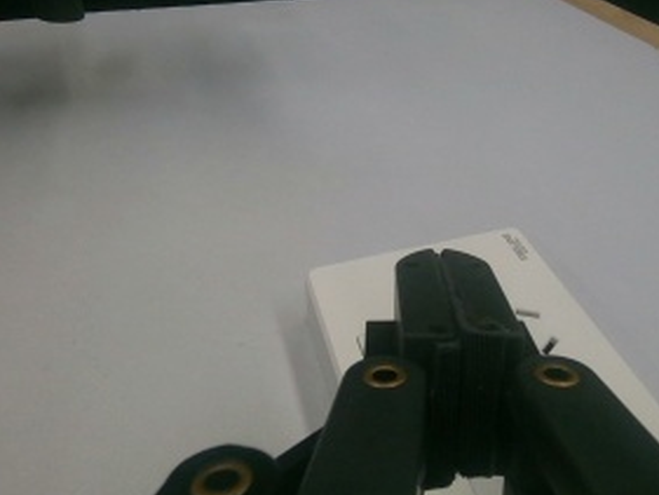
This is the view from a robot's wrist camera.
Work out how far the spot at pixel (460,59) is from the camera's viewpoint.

About 38.3 cm.

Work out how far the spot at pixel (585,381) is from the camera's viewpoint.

About 6.5 cm.

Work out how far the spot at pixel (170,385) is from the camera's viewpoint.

About 17.8 cm.

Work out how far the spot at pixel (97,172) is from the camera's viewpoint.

About 27.1 cm.

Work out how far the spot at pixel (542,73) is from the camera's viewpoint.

About 36.6 cm.

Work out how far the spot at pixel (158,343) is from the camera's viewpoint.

About 19.2 cm.

